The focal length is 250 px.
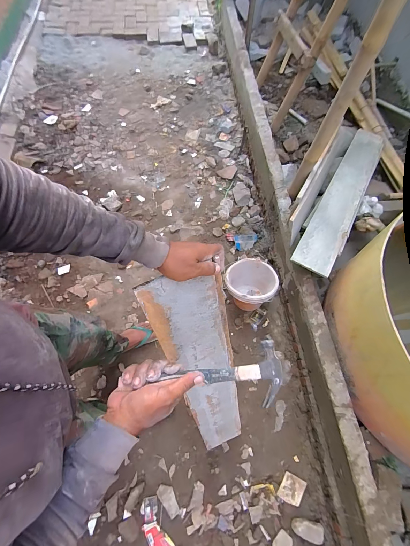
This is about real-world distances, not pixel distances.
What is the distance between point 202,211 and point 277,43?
1.236m

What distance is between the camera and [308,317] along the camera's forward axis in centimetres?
110.2

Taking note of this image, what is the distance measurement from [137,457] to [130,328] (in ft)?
1.887

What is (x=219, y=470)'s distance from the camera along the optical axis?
1.122 metres

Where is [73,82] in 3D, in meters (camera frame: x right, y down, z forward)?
(-1.108, -1.605, 2.140)

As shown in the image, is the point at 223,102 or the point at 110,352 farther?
the point at 223,102

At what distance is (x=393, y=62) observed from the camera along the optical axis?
6.299 feet

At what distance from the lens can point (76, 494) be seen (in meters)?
0.316

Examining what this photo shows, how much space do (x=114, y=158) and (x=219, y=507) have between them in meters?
2.088

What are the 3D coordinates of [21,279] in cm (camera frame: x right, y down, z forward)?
(-103.5, 3.8, 144.1)

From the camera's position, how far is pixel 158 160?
1.871 metres

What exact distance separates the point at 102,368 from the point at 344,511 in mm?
1143

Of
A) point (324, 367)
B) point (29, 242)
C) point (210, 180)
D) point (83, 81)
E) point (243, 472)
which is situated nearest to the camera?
point (29, 242)

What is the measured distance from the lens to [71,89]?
2117mm

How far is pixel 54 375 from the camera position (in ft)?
1.124

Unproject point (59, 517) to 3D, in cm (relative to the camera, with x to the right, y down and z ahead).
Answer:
(-17.4, 29.3, 30.5)

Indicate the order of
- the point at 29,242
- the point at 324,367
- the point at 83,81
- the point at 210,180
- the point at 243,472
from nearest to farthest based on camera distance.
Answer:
1. the point at 29,242
2. the point at 324,367
3. the point at 243,472
4. the point at 210,180
5. the point at 83,81

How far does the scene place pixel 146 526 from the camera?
40.95 inches

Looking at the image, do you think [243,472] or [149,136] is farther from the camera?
[149,136]

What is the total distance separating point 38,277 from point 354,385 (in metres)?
1.641

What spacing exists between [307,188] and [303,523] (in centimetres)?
139.5

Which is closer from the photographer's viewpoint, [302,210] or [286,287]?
[302,210]

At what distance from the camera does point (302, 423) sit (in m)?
1.168
